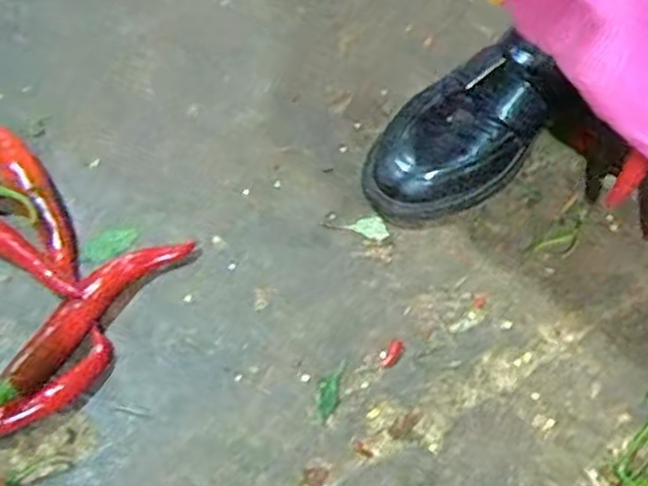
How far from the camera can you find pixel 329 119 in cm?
55.1

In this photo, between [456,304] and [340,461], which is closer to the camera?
[340,461]

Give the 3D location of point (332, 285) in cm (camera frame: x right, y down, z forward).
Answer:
(0.6, 2.7, 47.5)

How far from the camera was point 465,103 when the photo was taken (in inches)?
19.04

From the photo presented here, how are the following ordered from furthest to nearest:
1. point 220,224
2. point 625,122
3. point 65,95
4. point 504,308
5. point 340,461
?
point 65,95, point 220,224, point 504,308, point 340,461, point 625,122

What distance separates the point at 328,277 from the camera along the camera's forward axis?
1.569 ft

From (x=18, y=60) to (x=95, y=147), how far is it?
0.396 ft

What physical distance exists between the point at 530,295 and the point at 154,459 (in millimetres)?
244

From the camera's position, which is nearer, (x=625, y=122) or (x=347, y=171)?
(x=625, y=122)

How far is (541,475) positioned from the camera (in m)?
0.397

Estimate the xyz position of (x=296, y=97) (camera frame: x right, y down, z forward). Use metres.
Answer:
(-0.021, -0.111, 0.567)

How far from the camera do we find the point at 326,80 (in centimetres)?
57.3

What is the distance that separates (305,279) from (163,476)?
14.6cm

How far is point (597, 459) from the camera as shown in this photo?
0.399 meters

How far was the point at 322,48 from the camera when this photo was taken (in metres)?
0.599

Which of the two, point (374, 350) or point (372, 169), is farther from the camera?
point (372, 169)

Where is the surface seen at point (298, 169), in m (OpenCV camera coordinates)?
(-0.018, -0.052, 0.527)

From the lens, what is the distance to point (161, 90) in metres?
0.590

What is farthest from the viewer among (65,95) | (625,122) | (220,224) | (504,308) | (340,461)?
(65,95)

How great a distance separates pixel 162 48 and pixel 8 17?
0.142 metres

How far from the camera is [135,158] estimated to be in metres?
0.552

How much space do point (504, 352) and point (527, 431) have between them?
0.049 m

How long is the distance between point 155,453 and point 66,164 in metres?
0.236
